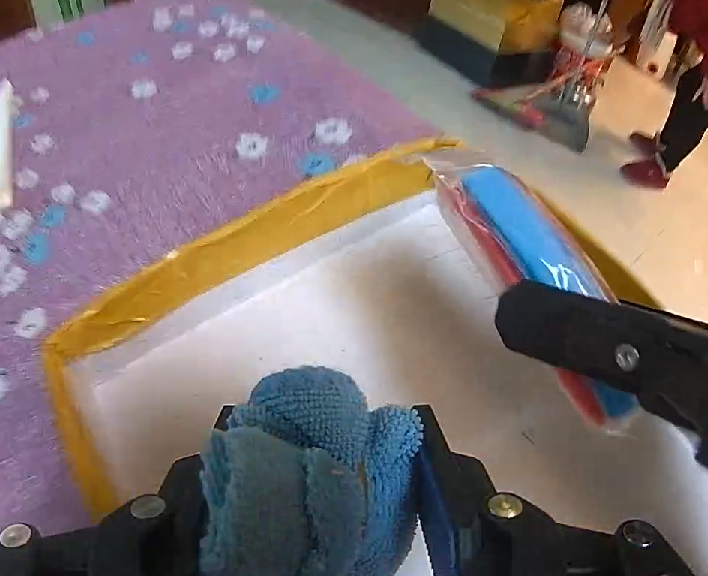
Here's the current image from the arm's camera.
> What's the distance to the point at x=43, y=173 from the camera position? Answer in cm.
Roughly 26.4 cm from the viewpoint.
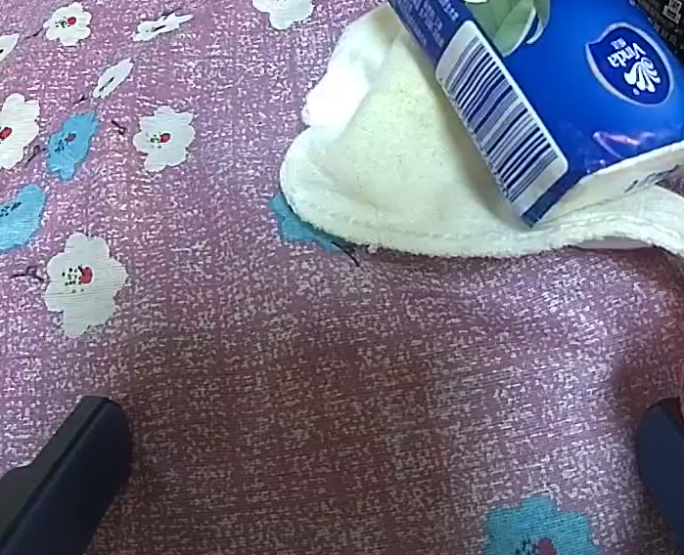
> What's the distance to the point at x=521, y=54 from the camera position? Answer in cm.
Roughly 10.0 cm from the viewpoint.
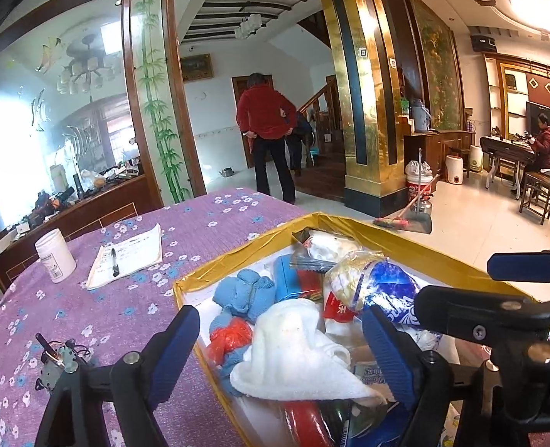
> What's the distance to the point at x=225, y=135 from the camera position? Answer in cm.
Roughly 454.7 cm from the viewpoint.
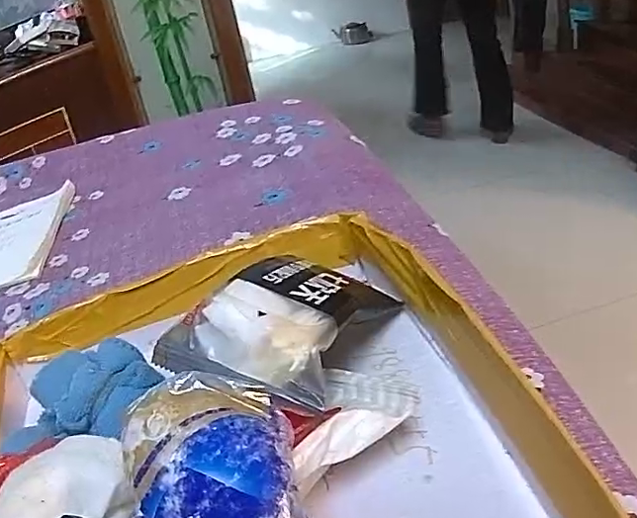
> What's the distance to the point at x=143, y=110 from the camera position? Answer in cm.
Roughly 136.9 cm from the viewpoint.
